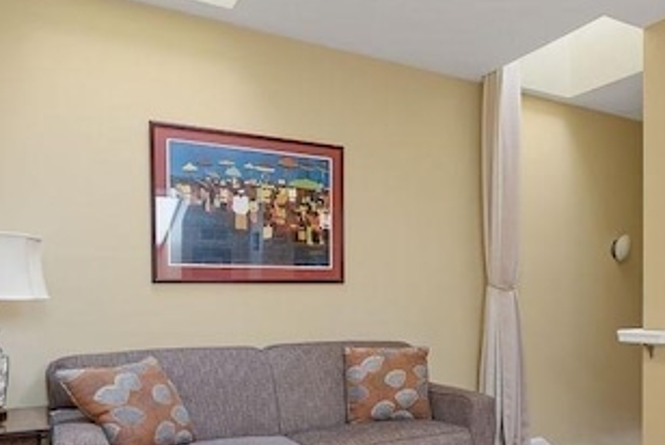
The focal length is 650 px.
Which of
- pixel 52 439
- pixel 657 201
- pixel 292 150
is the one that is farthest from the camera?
pixel 292 150

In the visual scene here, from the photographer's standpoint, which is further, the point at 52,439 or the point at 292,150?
the point at 292,150

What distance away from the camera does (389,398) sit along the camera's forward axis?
3.10 meters

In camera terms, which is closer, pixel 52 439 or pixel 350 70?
pixel 52 439

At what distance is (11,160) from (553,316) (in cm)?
320

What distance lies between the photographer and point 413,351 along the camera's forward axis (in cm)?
328

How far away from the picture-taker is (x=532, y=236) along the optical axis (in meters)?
4.30

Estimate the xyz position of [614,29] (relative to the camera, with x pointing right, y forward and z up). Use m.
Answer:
(1.83, 4.06, 1.26)

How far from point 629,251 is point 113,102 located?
356 cm

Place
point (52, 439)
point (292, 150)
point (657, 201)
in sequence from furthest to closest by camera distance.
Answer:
point (292, 150) > point (657, 201) > point (52, 439)

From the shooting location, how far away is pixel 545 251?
4329mm

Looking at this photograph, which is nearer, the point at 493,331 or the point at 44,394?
the point at 44,394

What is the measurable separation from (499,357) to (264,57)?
2175 millimetres

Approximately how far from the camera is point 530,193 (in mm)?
4324

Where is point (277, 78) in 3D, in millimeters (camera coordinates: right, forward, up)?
(-254, 3672, 746)

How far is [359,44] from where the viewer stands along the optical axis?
372cm

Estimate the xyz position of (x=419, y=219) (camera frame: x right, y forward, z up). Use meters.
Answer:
(0.55, 3.95, 0.02)

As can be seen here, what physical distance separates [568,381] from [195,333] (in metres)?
2.56

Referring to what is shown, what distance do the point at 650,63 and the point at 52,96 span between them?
2.82 meters

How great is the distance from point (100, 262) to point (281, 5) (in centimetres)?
146

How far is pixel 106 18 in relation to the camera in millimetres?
3373

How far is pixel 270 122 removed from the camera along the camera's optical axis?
3.63 meters

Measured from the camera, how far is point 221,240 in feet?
11.3
